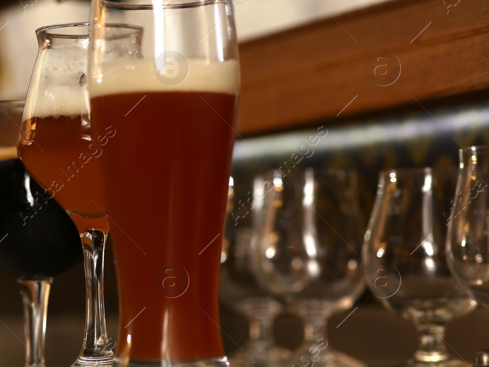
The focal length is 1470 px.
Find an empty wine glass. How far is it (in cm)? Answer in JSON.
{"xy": [311, 256], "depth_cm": 103.7}
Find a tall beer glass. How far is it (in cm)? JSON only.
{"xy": [166, 176], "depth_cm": 73.6}
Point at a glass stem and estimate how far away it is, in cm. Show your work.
Location: (93, 298)
Edges: (92, 229), (95, 363)
Apparent size = sqrt((95 - 92)^2 + (363 - 229)^2) = 134 px
Physical size ≈ 7.5 cm
Depth = focal length * physical size / apparent size = 1470 * 7.5 / 134 = 82.3 cm
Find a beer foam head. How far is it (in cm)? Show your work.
Location: (165, 75)
Edges: (90, 80), (237, 73)
Apparent size = sqrt((237 - 90)^2 + (80 - 73)^2) = 147 px
Physical size ≈ 7.4 cm
Depth = focal length * physical size / apparent size = 1470 * 7.4 / 147 = 74.0 cm
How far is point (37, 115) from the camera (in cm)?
83.3
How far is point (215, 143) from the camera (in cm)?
74.1
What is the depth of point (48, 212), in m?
0.885
